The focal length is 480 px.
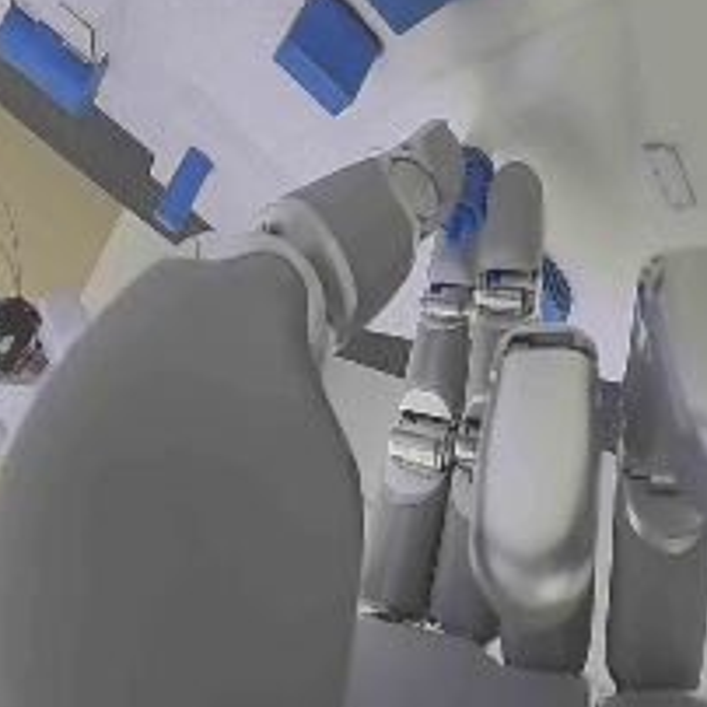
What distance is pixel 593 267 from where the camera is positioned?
14.8 cm

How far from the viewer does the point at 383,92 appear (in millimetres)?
126

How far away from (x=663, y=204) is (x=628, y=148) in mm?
18

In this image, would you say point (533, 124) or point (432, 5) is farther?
point (533, 124)

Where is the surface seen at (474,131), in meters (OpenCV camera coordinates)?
(0.035, -0.051, 0.130)

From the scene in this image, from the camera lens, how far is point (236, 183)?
26.7cm

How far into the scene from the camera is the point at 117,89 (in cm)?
25.7

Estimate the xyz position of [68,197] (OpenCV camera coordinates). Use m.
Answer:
(-1.491, -0.653, 2.184)

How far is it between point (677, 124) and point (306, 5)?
8.9cm

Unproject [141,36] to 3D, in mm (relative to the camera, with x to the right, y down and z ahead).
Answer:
(-96, -116, 187)

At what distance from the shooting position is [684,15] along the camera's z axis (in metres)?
0.070

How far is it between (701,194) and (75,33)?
23.5cm

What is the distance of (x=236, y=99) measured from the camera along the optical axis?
0.189 m

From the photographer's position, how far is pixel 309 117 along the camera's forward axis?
0.555 feet

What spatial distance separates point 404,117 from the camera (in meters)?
0.142

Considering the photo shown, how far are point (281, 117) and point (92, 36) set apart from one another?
87 millimetres

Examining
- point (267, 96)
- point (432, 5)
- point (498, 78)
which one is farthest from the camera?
point (267, 96)

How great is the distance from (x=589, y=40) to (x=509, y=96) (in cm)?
2.8

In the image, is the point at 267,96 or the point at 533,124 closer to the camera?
the point at 533,124

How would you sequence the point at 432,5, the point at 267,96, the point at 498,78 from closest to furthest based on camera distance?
the point at 432,5
the point at 498,78
the point at 267,96

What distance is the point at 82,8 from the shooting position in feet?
0.505
